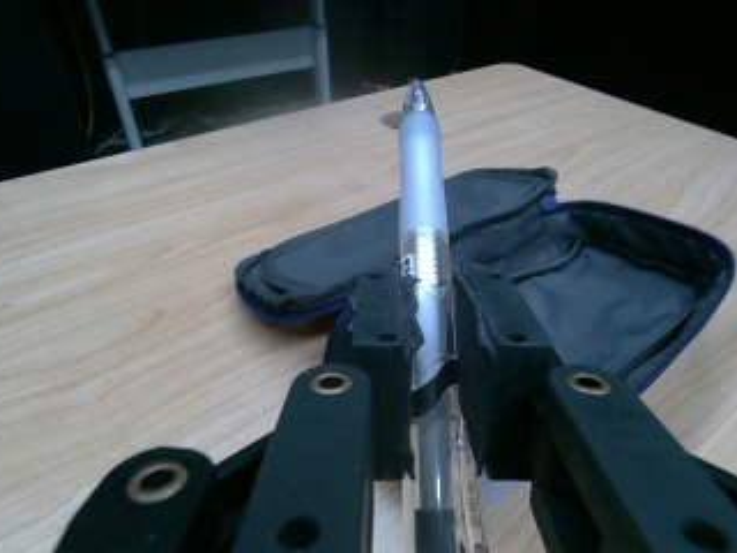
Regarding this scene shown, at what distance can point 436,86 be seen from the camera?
61.7 centimetres

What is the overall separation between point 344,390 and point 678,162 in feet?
1.639

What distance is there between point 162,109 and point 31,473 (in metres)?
2.049

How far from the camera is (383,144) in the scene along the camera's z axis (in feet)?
1.603

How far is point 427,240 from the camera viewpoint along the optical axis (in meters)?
0.115

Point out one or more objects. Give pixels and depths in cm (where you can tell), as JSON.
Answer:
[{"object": "pen", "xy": [422, 197]}, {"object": "case", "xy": [593, 277], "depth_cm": 31.4}]

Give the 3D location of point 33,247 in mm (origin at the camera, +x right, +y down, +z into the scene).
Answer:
(-236, -20, 356)

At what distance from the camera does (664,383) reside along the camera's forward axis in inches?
10.21

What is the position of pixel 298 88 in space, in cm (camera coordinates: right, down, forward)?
(-30.2, -81.1, 216.6)

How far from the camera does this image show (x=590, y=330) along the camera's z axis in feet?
0.919

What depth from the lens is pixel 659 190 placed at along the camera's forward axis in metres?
0.415

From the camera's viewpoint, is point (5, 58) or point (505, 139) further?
point (5, 58)

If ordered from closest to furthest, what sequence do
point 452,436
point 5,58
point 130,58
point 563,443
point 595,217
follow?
point 563,443 < point 452,436 < point 595,217 < point 5,58 < point 130,58

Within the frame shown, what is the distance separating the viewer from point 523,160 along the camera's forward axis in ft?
1.510

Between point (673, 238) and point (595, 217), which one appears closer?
point (673, 238)

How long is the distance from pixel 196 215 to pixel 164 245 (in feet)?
0.137

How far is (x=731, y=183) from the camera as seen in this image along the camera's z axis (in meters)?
0.424

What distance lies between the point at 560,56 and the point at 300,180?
0.931 m
